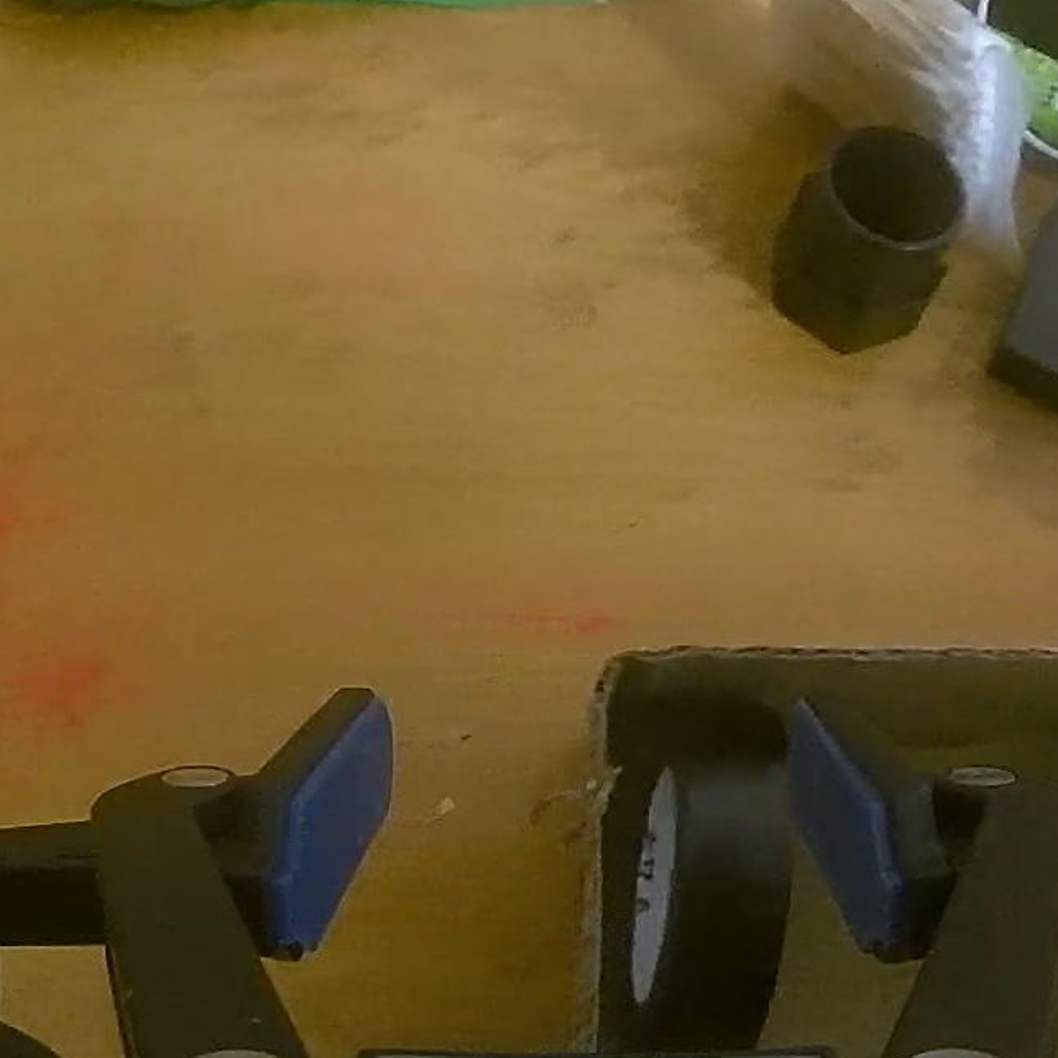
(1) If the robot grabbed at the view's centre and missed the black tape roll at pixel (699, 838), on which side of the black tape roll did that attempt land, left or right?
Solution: left
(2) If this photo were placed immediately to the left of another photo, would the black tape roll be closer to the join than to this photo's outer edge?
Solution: yes
